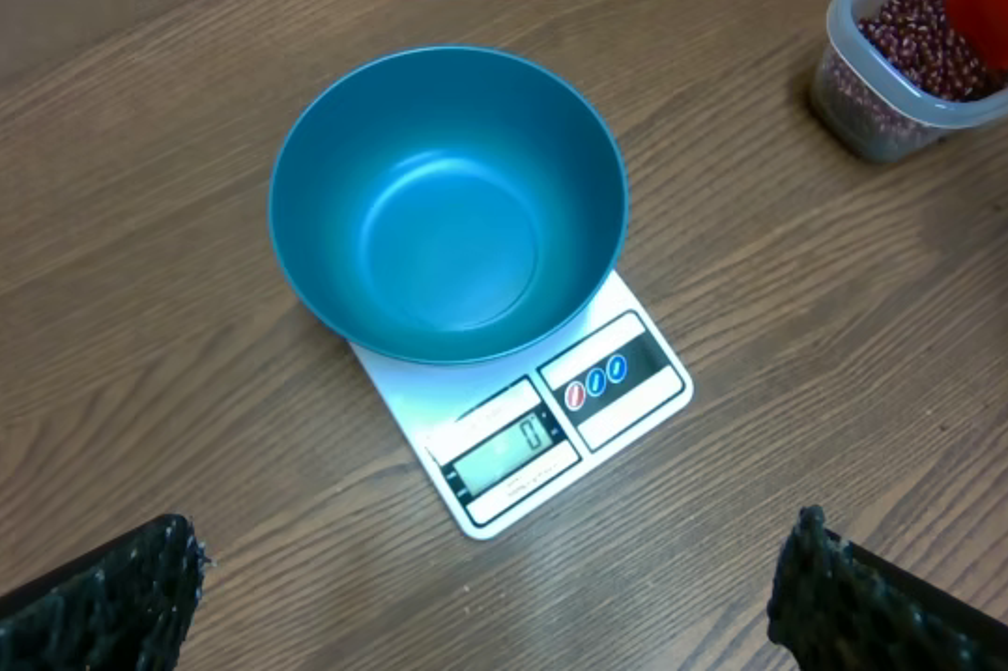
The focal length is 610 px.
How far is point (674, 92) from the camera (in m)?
0.43
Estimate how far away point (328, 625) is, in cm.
31.5
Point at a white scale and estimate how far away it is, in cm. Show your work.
Pixel: (520, 419)
Opposite edges: (413, 448), (639, 306)
Span in the image = √((639 - 413)² + (448 - 306)²) = 267 px
True span ≈ 15.1 cm
Depth = focal length × true span / span in the image = 610 × 15.1 / 267 = 34.5 cm
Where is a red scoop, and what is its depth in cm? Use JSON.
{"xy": [1007, 27], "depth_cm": 36.0}
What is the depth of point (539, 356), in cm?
34.0
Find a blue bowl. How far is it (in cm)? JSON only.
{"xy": [449, 184], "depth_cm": 35.4}
